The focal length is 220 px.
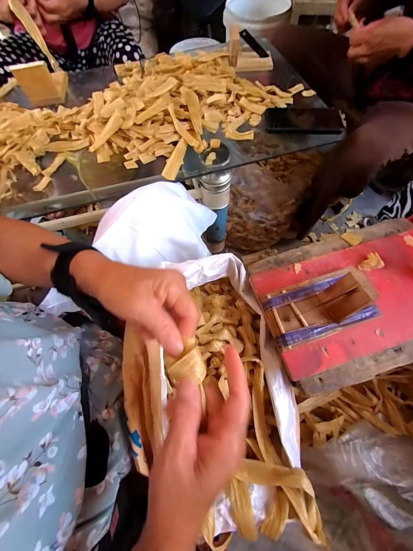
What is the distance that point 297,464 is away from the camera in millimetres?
318

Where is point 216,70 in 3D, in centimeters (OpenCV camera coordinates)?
(2.3, -48.7, 53.4)

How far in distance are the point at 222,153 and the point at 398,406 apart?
756 millimetres

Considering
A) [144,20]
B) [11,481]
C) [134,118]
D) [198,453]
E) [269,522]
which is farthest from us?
[144,20]

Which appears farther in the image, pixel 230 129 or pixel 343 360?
pixel 230 129

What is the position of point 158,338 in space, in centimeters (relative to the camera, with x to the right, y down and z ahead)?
(-4.4, 5.8, 20.4)

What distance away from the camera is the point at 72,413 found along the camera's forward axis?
258mm

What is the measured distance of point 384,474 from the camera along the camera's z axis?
0.484 m

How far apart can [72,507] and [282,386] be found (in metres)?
0.287

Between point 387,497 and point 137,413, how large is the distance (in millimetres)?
618

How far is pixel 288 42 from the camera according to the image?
0.782m

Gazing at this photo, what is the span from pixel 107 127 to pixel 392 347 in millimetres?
657

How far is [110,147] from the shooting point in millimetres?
481

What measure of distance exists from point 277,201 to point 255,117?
0.295m

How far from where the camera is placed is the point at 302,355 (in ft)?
1.079

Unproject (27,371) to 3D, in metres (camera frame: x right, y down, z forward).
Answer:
(-0.181, 0.097, 0.226)

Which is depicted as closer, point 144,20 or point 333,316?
point 333,316

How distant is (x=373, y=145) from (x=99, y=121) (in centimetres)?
60.3

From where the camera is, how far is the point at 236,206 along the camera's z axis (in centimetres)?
78.9

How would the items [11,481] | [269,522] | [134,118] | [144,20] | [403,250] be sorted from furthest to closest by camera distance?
[144,20]
[134,118]
[403,250]
[269,522]
[11,481]

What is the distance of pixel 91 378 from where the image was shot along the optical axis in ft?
1.038

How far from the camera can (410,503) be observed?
18.77 inches

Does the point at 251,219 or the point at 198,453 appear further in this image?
the point at 251,219
